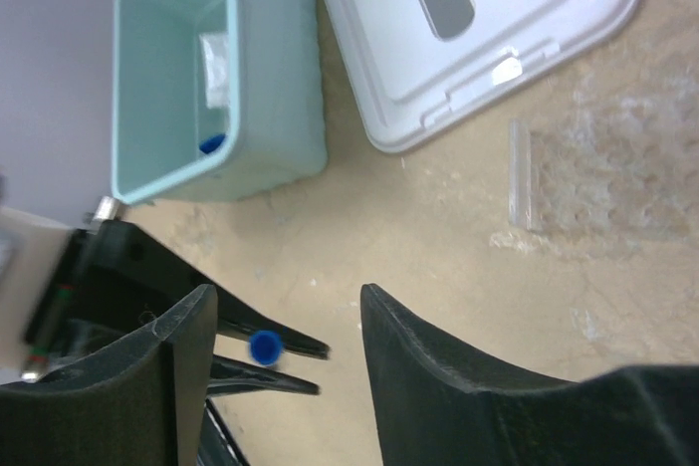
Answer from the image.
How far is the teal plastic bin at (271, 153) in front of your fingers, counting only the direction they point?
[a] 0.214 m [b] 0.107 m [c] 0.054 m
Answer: a
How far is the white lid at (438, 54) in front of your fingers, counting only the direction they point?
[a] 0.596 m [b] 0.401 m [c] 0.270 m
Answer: c
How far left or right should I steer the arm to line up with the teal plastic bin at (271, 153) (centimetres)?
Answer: Left 1.7 cm.
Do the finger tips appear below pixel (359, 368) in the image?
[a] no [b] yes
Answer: a
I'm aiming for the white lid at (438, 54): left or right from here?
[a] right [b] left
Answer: a
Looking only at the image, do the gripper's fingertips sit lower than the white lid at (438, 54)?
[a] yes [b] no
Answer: a
